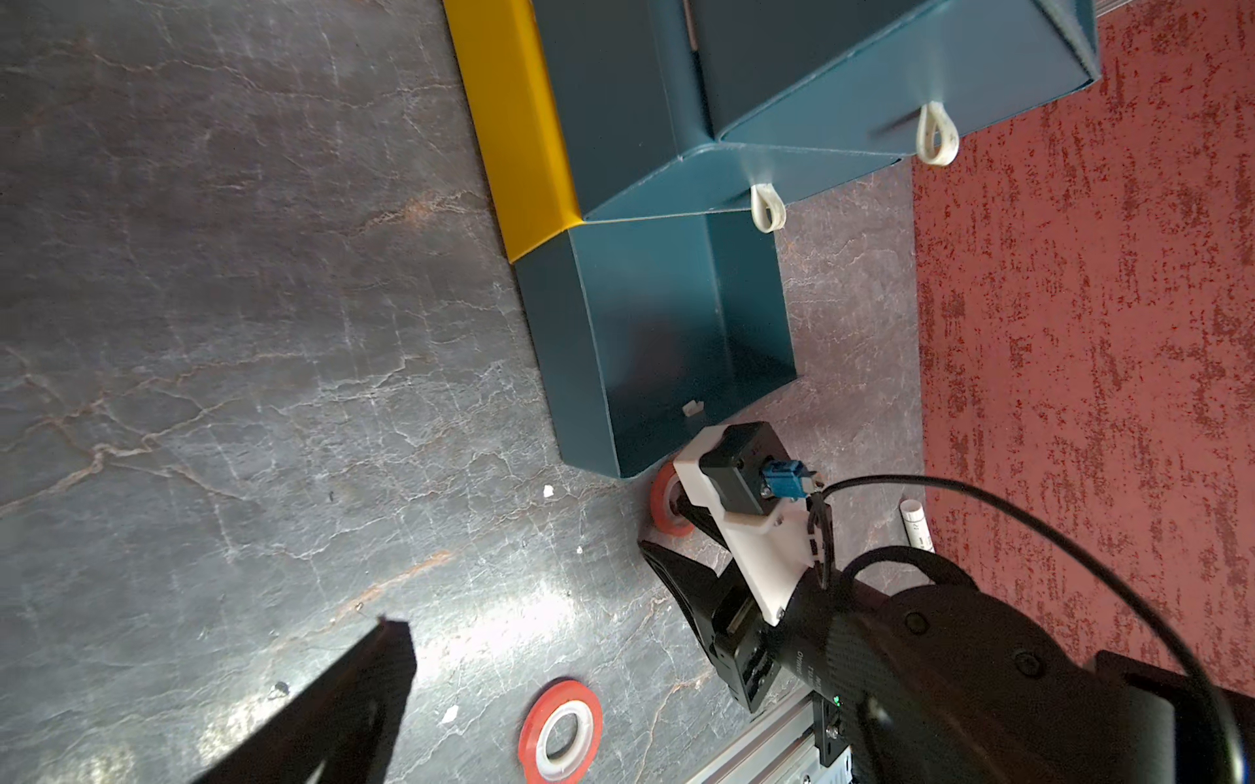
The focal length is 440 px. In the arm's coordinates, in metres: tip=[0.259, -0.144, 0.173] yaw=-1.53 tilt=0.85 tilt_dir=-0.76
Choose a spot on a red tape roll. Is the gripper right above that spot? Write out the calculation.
Red tape roll: pixel (568, 698)
Where the gripper would land: (417, 517)
Gap right in the picture ≈ 0.087 m
Gap up in the picture ≈ -0.110 m
Picture right, in the arm's axes = (cos(yaw), sin(yaw)) = (cos(-1.53), sin(-1.53)) = (0.041, -0.999)
Picture up, in the arm's axes = (-sin(yaw), cos(yaw)) = (0.999, 0.041)
Move = gap right × picture right + gap up × picture up = 0.087 × (0.041, -0.999) + (-0.110) × (0.999, 0.041) = (-0.106, -0.091) m
Target = tip + move = (0.259, -0.144) + (-0.106, -0.091) = (0.153, -0.235) m
Distance to move = √((-0.106)² + (-0.091)²) = 0.140 m
Lined up (within 0.02 m)? 0.140 ≥ 0.02, so no
